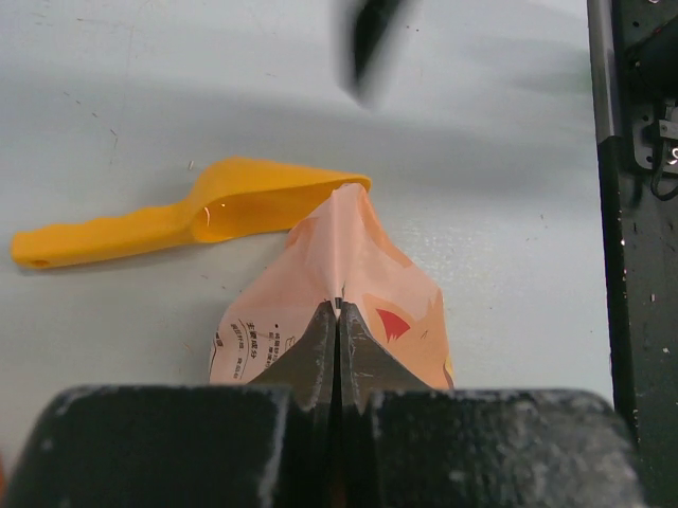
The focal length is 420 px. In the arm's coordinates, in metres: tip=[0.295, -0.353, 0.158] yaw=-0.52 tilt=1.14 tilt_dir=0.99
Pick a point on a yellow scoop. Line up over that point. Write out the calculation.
Yellow scoop: pixel (241, 196)
Where the gripper would land: (337, 306)
Error right in the picture ≈ -0.048 m
Error up in the picture ≈ 0.080 m
Picture right, in the arm's axes = (cos(yaw), sin(yaw)) = (cos(-0.52), sin(-0.52)) = (0.868, -0.497)
Picture up, in the arm's axes = (-sin(yaw), cos(yaw)) = (0.497, 0.868)
Move = error right × picture right + error up × picture up = -0.048 × (0.868, -0.497) + 0.080 × (0.497, 0.868) = (-0.002, 0.093) m
Target = tip + move = (0.295, -0.353) + (-0.002, 0.093) = (0.293, -0.260) m
Distance to move = √((-0.002)² + 0.093²) = 0.093 m
Lined up already (within 0.02 m)? 0.093 ≥ 0.02, so no
